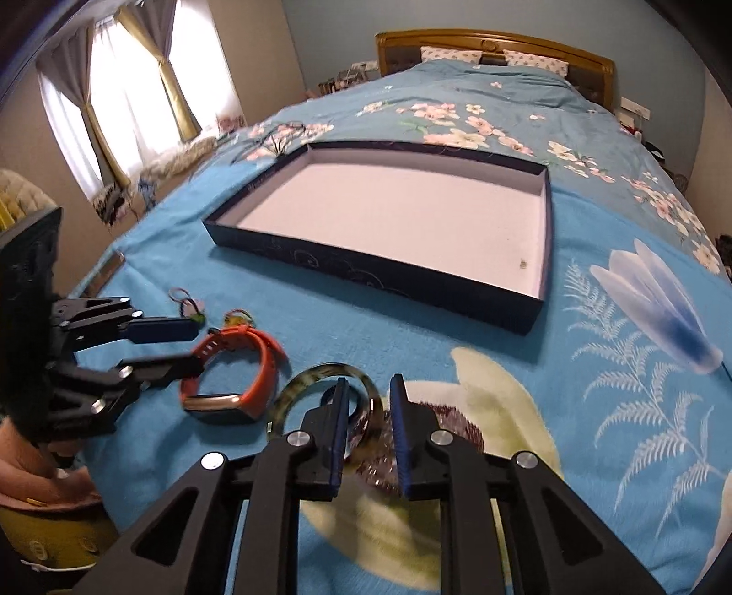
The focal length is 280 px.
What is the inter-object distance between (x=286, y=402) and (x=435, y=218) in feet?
0.595

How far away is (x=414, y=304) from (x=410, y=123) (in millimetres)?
528

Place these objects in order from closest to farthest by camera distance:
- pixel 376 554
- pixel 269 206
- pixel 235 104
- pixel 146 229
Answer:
pixel 376 554 < pixel 269 206 < pixel 146 229 < pixel 235 104

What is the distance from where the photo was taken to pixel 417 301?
174 mm

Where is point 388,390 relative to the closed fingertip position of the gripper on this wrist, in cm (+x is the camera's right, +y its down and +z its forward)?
(0.9, 0.2, 1.3)

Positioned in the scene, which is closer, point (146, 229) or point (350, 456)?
point (350, 456)

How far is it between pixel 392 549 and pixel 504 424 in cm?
8.0

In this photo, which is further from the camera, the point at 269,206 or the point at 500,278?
the point at 269,206

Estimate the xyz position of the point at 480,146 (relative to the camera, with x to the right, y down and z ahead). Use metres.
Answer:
(0.216, -0.328, 0.438)

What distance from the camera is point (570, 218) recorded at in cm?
19.8

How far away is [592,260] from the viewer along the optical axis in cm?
16.8

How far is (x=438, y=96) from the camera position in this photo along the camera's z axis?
0.696m

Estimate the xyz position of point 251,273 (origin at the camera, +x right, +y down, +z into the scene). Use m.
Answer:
(-0.097, -0.037, 0.220)

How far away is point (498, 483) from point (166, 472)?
185 millimetres

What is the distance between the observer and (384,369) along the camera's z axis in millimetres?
151

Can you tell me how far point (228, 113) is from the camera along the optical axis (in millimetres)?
1814

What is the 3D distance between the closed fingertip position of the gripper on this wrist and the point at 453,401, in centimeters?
4.2

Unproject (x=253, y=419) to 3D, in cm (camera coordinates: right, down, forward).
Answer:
(-6.2, 5.6, 13.8)

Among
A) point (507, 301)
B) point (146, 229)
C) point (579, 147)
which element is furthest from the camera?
point (579, 147)

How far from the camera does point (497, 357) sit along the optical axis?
142 mm

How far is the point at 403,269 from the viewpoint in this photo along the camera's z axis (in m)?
0.156

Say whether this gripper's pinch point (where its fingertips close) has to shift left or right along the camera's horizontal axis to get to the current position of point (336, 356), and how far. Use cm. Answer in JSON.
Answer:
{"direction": "left", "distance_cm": 1.9}

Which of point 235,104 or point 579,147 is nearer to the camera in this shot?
point 579,147

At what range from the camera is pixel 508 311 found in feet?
0.455

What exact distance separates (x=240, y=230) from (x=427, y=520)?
239mm

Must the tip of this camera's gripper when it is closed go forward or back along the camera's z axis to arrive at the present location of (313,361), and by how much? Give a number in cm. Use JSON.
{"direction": "forward", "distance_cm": 3.1}

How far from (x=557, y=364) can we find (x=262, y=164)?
1.540 feet
